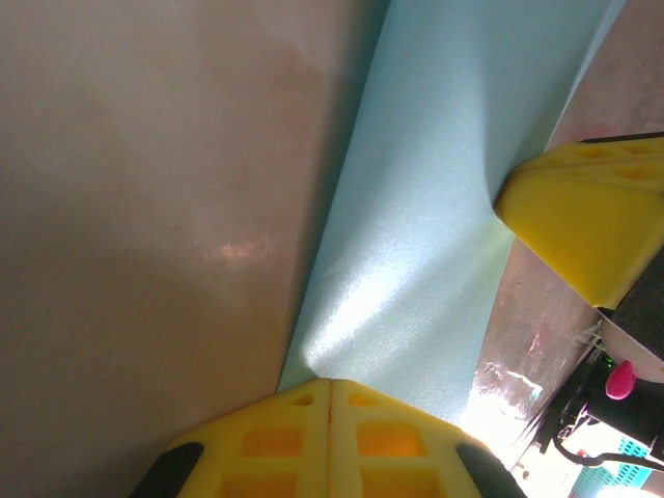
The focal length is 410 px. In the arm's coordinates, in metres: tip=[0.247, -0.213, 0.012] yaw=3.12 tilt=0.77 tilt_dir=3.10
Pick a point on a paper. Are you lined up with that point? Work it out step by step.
Paper: at (425, 208)
Where the gripper would land if lowered vertically: (322, 396)
Offset right in the image ≈ 0.032 m
Offset up in the image ≈ 0.039 m
Image right, in the arm's axes = (cos(yaw), sin(yaw)) = (cos(3.12), sin(3.12)) = (-1.000, 0.022)
Image up, in the arm's axes = (-sin(yaw), cos(yaw)) = (-0.022, -1.000)
Move = offset right × image right + offset up × image up = 0.032 × (-1.000, 0.022) + 0.039 × (-0.022, -1.000) = (-0.033, -0.038) m
Goal = tip + move = (0.247, -0.213) + (-0.033, -0.038) = (0.214, -0.251) m
Length of the move = √((-0.033)² + (-0.038)²) = 0.050 m
Lined up (within 0.02 m)? 0.050 ≥ 0.02, so no
